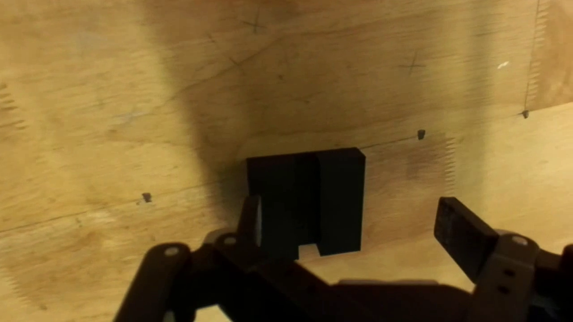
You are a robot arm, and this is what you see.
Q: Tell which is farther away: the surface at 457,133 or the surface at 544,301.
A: surface at 457,133
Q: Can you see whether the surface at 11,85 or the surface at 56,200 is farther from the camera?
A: surface at 56,200
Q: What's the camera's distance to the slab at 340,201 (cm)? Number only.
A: 18.3
